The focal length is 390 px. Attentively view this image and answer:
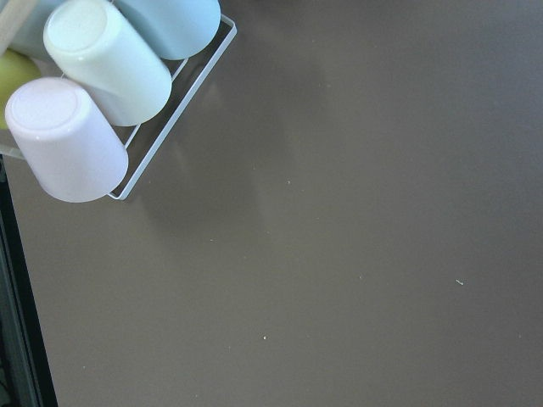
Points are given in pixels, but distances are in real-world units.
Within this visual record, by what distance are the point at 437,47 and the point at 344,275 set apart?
10.13 inches

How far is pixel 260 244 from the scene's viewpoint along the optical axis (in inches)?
16.37

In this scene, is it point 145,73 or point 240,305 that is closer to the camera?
point 145,73

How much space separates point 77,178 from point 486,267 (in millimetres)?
390

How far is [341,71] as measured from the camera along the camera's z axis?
1.370 feet

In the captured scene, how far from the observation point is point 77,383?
0.422 m

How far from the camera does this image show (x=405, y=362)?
40.1 cm

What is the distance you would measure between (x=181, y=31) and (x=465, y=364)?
41.0 centimetres

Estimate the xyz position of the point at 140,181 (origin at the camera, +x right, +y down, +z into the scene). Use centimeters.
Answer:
(-14.2, -2.6, 42.7)

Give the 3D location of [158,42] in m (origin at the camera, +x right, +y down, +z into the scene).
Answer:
(-0.093, -0.133, 0.322)

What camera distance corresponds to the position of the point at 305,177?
1.363 feet

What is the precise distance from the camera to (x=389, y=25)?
1.366 ft

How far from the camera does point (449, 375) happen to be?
39.8cm

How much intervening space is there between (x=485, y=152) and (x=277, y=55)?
23.9 cm

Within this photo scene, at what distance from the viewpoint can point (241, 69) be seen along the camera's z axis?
425 millimetres

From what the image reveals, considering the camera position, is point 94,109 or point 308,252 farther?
point 308,252

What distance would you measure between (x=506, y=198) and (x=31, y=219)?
50.5 cm

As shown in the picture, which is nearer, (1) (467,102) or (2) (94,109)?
(2) (94,109)

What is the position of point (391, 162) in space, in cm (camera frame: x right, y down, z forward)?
(12.4, -4.5, 41.0)

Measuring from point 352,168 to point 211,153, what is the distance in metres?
0.150

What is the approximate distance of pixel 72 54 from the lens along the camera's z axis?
0.879 feet
